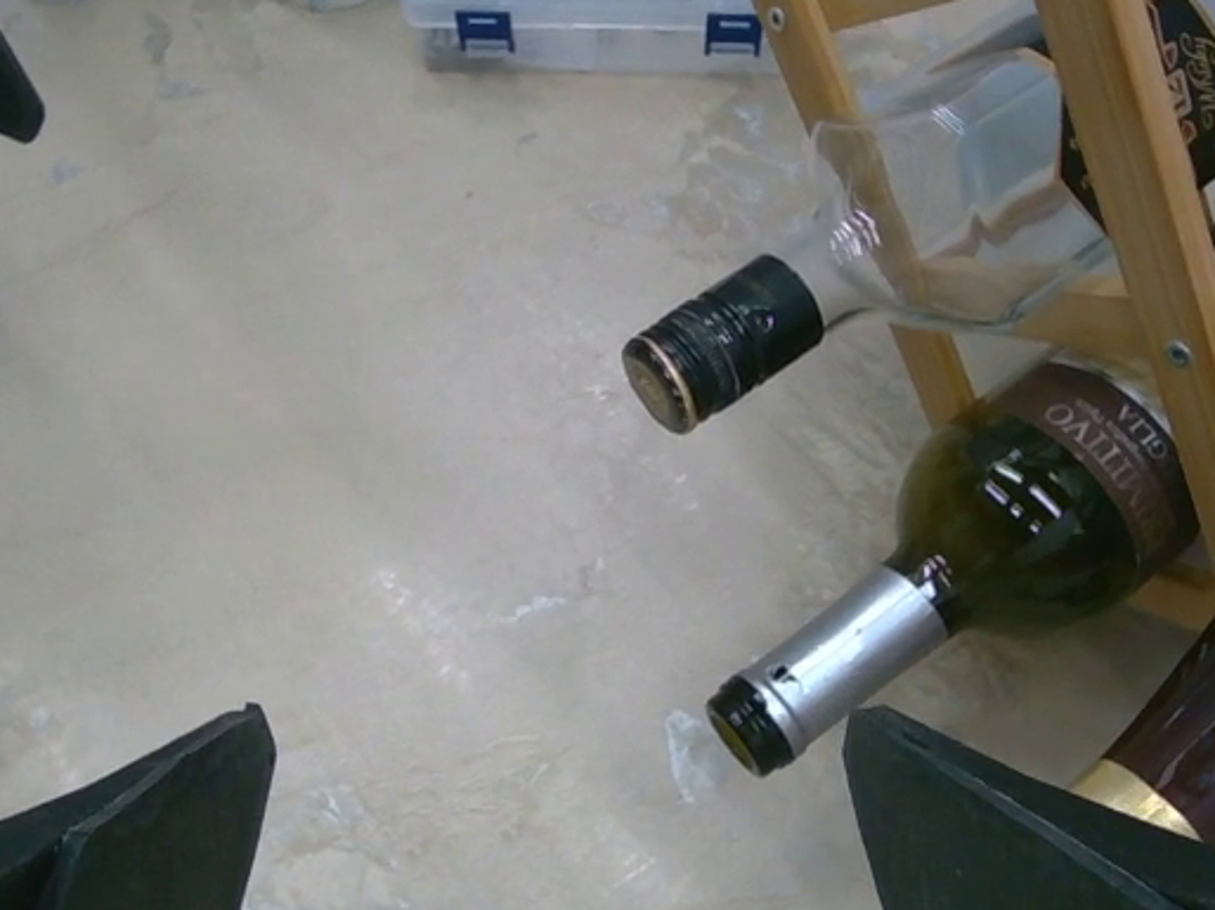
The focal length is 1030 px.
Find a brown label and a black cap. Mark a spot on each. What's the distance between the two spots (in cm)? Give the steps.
Brown label: pixel (1060, 398), depth ≈ 29.9 cm
Black cap: pixel (741, 332), depth ≈ 25.9 cm
Difference in the image plane ≈ 10.1 cm
Depth difference = 29.9 − 25.9 = 4.0 cm
Straight-line distance = √(difference in the image plane² + depth difference²) = √(10.1² + 4.0²) = 10.9 cm
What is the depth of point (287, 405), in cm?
44.6
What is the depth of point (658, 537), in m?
0.41
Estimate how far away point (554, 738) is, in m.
0.38
